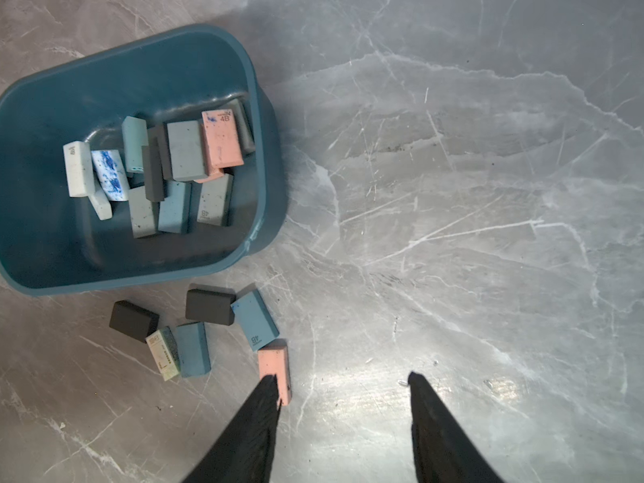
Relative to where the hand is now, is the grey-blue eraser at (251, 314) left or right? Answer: Left
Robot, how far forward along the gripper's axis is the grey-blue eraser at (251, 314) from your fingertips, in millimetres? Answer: 121 mm
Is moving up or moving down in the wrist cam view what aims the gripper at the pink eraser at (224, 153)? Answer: Up
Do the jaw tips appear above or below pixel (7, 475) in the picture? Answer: Above
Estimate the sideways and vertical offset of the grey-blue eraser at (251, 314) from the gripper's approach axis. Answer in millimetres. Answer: 82 mm left, 76 mm down
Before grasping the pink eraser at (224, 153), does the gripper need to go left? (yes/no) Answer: Yes
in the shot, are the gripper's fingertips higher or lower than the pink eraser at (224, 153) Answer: Lower
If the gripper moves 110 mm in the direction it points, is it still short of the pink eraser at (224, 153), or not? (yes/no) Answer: Yes
